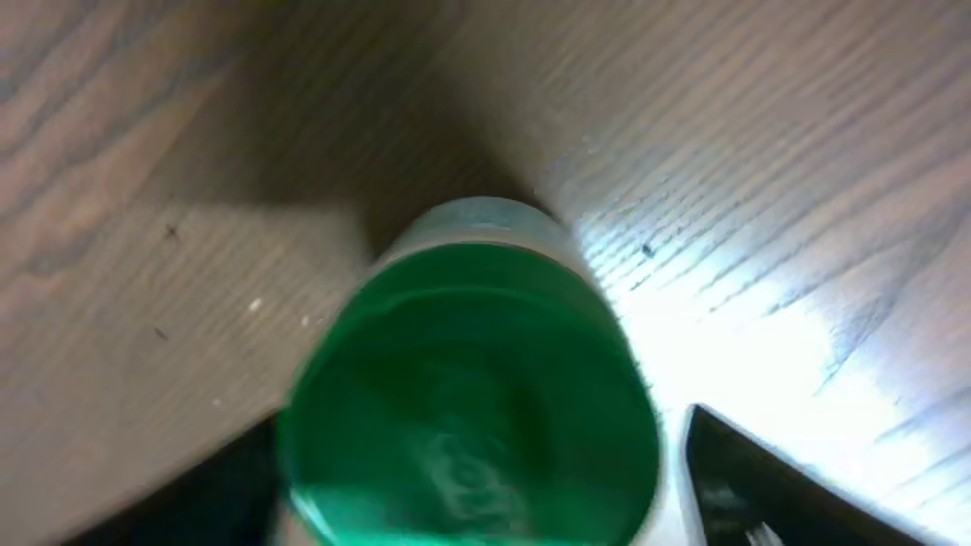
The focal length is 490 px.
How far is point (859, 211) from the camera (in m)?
0.148
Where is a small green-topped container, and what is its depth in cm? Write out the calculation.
Position in the image: (471, 423)
Endpoints: (304, 370), (636, 370)
Size in pixels = 636 - 304 = 332 px
True size ≈ 5.2 cm
Distance = focal length × true size / size in pixels = 490 × 5.2 / 332 = 7.7 cm
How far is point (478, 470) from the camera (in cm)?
7.9
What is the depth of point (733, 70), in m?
0.139
